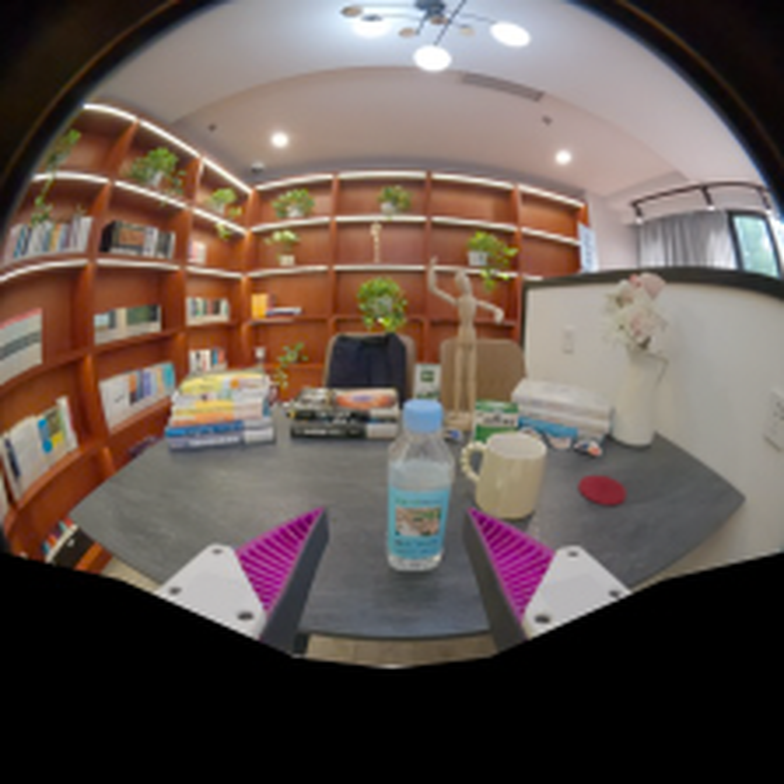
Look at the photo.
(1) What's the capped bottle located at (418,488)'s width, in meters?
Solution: Roughly 0.046 m
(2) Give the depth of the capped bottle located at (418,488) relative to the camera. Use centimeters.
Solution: Roughly 22.4 cm
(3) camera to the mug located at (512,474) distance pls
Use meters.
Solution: Roughly 0.324 m
